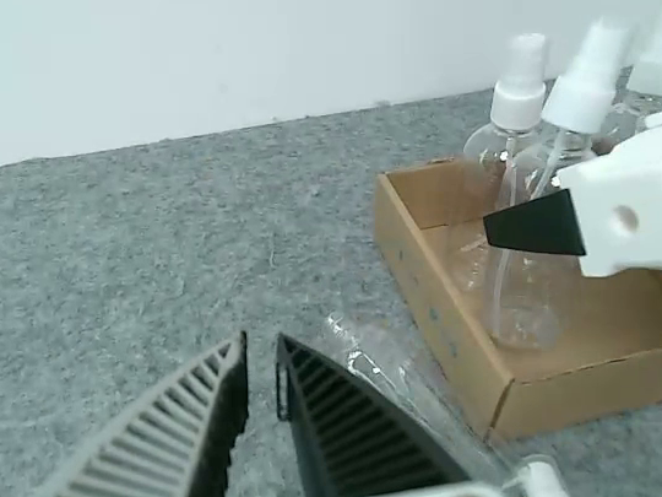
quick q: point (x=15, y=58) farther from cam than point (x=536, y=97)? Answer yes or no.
yes
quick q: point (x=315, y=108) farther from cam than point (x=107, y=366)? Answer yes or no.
yes
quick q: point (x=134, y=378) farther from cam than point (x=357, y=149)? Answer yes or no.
no
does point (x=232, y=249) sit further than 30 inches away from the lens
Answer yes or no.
no
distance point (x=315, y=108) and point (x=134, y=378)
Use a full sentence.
Going straight from point (x=315, y=108) to point (x=134, y=378) covers 11.8 inches.
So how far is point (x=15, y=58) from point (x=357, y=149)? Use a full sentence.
Taking depth into account, point (x=15, y=58) and point (x=357, y=149) are 10.6 inches apart.
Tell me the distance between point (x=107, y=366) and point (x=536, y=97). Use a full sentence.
Taking depth into account, point (x=107, y=366) and point (x=536, y=97) are 10.5 inches apart.
